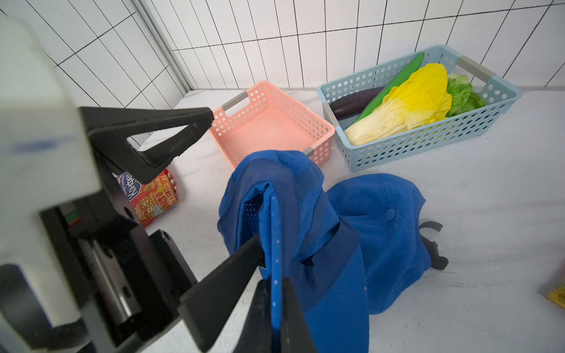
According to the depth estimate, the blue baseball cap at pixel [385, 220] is 26 cm from the camera.
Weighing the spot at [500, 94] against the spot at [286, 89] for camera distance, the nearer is the spot at [500, 94].
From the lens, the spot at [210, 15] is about 61 cm away.
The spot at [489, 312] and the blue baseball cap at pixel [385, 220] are 17 cm apart.
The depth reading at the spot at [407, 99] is 37 cm.
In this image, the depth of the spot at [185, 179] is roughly 54 cm.
